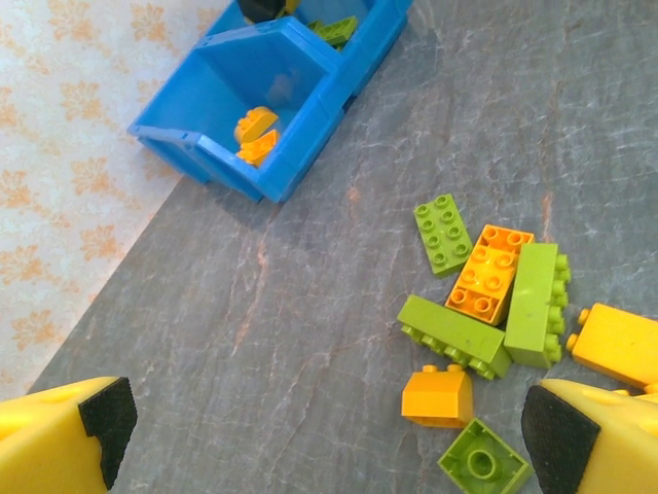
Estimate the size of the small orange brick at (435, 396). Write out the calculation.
Actual size ~ 4.2 cm
Edge pixels: (402, 396), (473, 396)
Apparent size = 473 - 402 = 71 px
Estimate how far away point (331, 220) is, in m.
0.385
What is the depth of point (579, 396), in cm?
8.0
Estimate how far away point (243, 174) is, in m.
0.383
